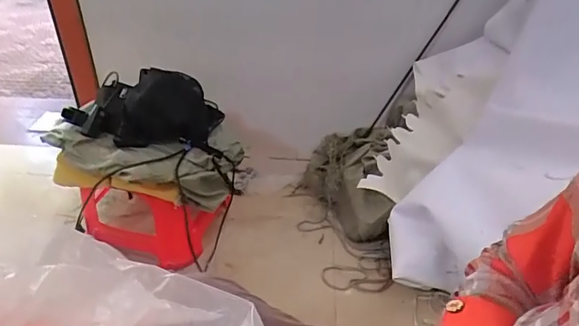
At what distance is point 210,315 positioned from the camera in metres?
0.349

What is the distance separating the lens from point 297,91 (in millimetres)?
1260

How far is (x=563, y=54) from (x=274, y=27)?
745 mm

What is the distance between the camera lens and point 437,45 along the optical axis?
1.367 m

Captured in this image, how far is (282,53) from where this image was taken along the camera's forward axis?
37.58 inches

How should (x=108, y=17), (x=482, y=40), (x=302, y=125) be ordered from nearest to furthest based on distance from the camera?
(x=108, y=17)
(x=482, y=40)
(x=302, y=125)

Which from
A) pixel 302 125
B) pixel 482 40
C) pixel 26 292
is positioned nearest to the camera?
pixel 26 292

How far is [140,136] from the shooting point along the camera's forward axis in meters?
0.934

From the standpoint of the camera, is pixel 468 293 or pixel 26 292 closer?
pixel 26 292

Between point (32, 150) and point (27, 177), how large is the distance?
0.316 ft

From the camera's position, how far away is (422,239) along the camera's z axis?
39.34 inches

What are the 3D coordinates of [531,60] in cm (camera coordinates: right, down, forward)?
(60.4, -25.5, 111.3)

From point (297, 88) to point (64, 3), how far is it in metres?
0.645

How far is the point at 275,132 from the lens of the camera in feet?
4.995

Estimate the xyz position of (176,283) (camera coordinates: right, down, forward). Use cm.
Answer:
(-9.0, 9.6, 35.4)

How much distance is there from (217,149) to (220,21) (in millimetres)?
296

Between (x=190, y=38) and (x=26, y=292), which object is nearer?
(x=26, y=292)

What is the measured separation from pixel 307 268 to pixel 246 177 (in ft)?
1.147

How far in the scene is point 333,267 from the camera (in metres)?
1.104

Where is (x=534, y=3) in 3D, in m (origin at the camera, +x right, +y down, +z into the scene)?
(0.627, -0.408, 1.143)

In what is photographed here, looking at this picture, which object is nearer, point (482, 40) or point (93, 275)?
point (93, 275)

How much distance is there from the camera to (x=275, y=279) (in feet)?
3.635

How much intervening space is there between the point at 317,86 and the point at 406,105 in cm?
27.9
